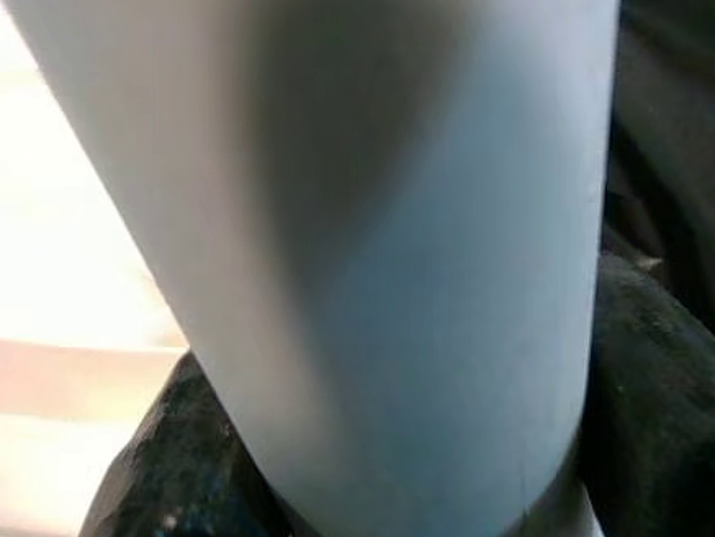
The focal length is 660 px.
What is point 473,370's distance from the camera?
2.05 inches

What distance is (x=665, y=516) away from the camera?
0.060 metres

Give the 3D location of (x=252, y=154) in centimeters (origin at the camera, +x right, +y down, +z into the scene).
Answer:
(-0.8, -0.8, 4.7)

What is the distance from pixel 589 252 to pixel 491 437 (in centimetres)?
1.7

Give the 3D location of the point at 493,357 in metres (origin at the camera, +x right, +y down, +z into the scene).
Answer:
(0.011, 0.007, 0.052)

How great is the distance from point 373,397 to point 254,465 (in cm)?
1.8

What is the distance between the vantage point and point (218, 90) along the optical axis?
0.147 feet

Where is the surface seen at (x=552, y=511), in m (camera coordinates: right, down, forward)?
(0.019, 0.024, 0.067)

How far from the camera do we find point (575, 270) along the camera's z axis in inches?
2.11

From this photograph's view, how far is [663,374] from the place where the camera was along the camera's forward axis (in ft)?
0.202

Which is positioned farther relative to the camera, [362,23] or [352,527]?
[352,527]

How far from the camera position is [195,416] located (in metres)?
0.065

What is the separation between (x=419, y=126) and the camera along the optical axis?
0.152 feet

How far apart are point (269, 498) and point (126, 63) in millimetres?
42

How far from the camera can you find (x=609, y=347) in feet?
0.215

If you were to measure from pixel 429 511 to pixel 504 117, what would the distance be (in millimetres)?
34

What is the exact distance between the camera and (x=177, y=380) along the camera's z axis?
0.072 m

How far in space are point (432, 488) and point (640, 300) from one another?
3.0 cm
